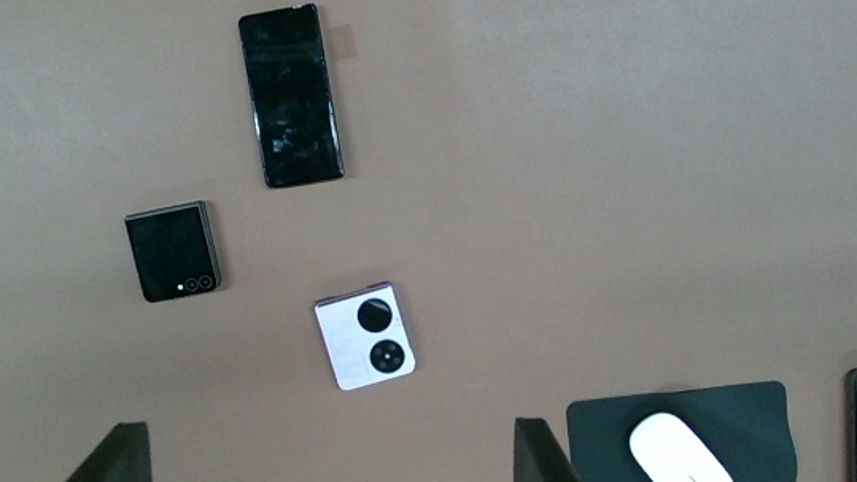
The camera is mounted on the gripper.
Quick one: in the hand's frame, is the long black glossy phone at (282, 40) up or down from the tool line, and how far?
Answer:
up: 17.0 cm
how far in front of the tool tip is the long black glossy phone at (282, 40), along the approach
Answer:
approximately 40.5 cm
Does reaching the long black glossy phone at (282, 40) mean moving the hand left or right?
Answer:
left
